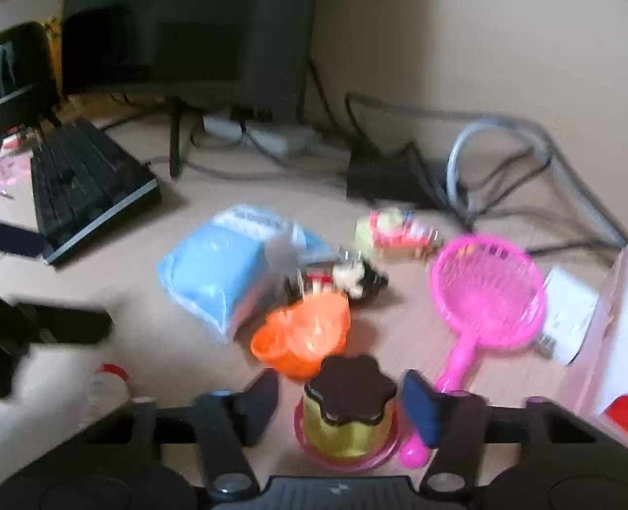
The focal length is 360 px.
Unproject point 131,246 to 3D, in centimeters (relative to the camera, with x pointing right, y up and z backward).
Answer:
(-16.8, 1.2, -30.4)

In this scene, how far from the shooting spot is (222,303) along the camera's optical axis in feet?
0.67

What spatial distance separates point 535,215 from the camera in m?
0.33

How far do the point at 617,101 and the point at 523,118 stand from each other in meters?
0.10

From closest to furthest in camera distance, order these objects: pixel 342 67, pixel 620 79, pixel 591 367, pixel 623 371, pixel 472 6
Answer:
pixel 591 367, pixel 623 371, pixel 620 79, pixel 472 6, pixel 342 67

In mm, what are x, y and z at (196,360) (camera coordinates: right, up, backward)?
(-74, -63, -209)

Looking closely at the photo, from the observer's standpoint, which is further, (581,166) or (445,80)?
(445,80)

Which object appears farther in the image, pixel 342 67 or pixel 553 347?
pixel 342 67

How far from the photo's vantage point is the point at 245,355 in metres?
0.21

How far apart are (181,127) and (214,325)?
0.45 metres

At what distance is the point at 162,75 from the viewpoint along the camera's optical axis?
39.9 cm

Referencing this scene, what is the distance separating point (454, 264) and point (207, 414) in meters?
0.20

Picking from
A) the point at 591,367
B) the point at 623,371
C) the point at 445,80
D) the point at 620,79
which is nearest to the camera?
the point at 591,367

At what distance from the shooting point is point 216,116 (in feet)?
1.64

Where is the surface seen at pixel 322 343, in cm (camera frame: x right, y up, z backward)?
(0.4, -4.7, -19.1)

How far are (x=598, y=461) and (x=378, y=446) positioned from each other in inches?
4.78

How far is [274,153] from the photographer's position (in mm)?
442

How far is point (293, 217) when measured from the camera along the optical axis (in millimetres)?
333

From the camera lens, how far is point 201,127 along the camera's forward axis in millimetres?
533

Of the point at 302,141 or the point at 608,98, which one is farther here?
the point at 302,141

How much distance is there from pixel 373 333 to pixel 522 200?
23.8cm

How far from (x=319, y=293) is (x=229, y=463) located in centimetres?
16.0

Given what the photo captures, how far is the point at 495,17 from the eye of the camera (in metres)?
0.26
